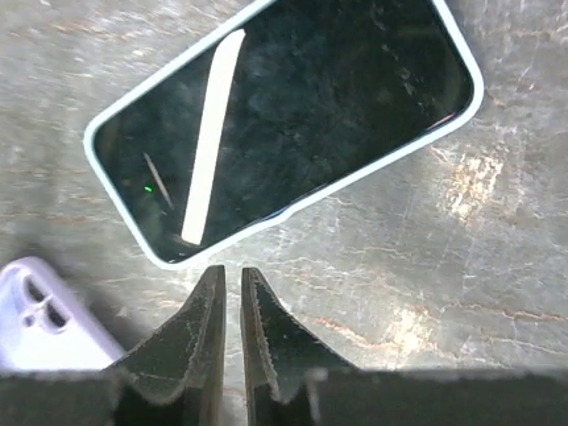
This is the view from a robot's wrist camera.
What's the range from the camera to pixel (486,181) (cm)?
20 centimetres
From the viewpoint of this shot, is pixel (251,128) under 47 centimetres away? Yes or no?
yes
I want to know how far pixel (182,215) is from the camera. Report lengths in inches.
9 inches
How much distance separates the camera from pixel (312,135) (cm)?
20 centimetres
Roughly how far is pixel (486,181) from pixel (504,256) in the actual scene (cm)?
3 centimetres
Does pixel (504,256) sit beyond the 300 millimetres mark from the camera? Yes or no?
no
